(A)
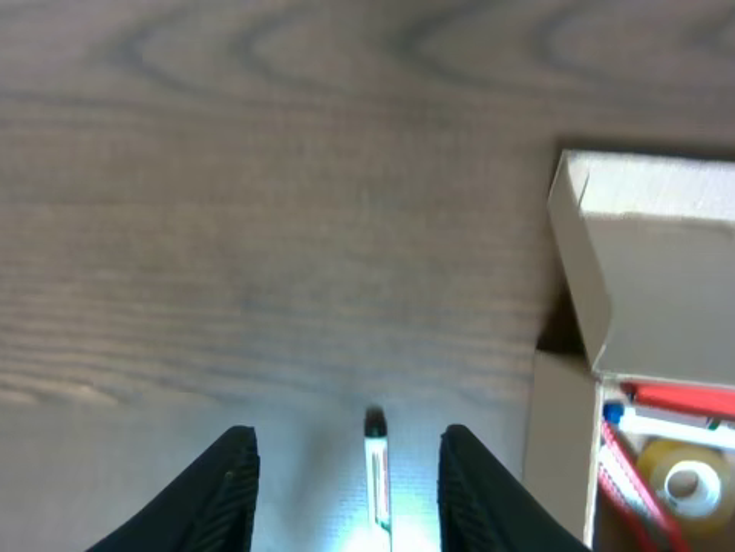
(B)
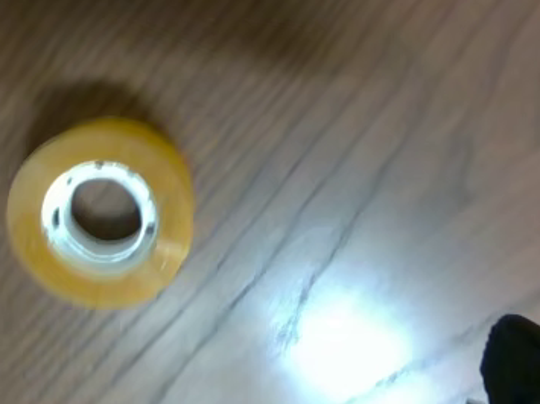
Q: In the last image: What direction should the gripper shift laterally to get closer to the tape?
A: Left
